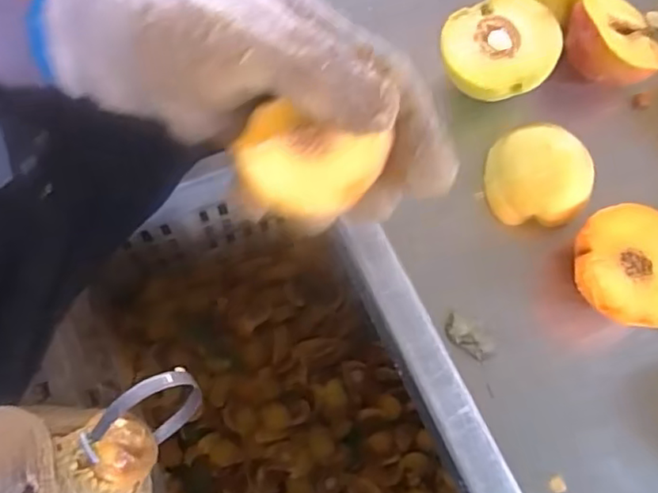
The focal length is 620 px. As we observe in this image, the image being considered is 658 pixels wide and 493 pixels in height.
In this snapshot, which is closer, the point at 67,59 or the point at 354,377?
the point at 67,59

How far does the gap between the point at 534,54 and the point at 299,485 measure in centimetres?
45.5

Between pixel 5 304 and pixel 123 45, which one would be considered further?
pixel 5 304

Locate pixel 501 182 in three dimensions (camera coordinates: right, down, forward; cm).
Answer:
(9.7, -3.6, 35.0)

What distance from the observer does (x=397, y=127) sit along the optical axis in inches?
9.13

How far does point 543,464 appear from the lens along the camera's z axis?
32.3 cm

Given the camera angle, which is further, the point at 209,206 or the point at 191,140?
the point at 209,206

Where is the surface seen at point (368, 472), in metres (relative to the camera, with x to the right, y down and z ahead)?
(0.041, 0.234, 0.632)

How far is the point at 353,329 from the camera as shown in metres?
0.668

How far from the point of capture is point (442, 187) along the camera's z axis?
242 mm

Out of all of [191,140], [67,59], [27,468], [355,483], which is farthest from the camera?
[355,483]

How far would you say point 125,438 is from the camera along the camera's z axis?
0.182m

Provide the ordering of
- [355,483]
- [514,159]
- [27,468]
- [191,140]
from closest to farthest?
1. [27,468]
2. [191,140]
3. [514,159]
4. [355,483]

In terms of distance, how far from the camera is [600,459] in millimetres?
325

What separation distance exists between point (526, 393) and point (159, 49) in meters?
0.256

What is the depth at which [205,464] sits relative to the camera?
59.6cm

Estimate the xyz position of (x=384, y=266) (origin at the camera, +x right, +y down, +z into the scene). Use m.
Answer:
(0.026, 0.010, 0.295)

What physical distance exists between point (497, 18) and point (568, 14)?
4.7cm

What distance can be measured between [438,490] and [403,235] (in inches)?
13.20

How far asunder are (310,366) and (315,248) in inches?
5.01

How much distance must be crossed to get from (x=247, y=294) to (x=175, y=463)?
0.180m

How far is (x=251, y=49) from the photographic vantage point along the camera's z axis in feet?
0.660

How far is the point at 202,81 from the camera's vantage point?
0.211 m
